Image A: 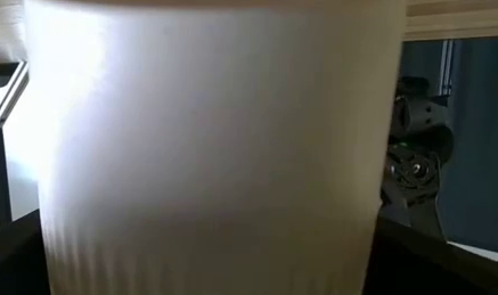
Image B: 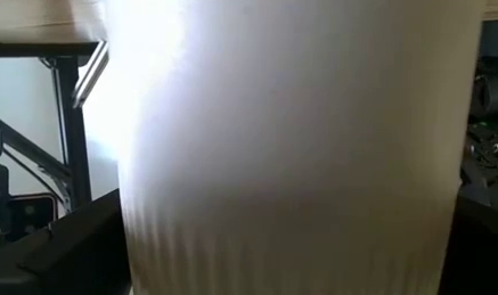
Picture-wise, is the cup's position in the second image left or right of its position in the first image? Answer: Right.
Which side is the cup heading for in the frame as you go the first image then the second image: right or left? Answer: Right.
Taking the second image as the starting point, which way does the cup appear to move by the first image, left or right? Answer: Left.
